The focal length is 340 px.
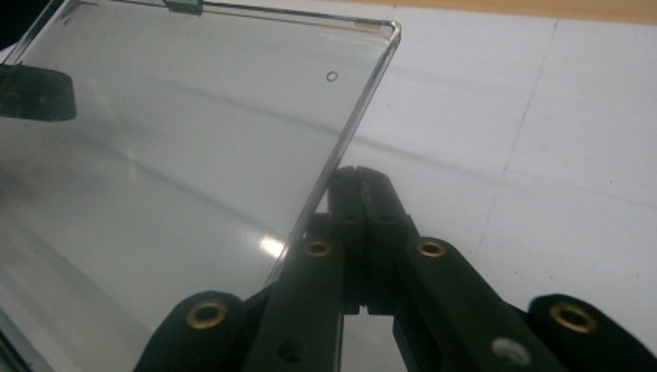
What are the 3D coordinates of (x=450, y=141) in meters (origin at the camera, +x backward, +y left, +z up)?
(-0.176, -0.066, 0.023)

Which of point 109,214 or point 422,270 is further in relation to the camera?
point 109,214

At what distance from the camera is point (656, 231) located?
5.09 inches

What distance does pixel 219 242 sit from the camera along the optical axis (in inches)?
6.24

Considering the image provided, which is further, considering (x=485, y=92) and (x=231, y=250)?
(x=485, y=92)

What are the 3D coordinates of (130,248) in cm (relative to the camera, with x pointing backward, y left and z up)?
(-16.7, 9.7, -3.1)

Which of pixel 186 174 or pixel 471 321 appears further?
pixel 186 174

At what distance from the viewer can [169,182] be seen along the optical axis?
0.19 m

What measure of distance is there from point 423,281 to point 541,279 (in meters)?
0.09

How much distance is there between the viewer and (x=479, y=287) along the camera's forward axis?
6.0cm

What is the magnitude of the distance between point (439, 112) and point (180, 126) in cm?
16.5

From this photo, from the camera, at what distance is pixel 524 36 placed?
0.23 meters

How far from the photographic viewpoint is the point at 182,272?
14.7 cm

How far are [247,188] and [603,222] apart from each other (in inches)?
6.35

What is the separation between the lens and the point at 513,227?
0.14 m

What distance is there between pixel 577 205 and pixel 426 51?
0.14 m

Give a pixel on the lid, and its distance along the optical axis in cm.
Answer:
[192, 117], 22.7 cm

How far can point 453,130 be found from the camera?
7.09 inches
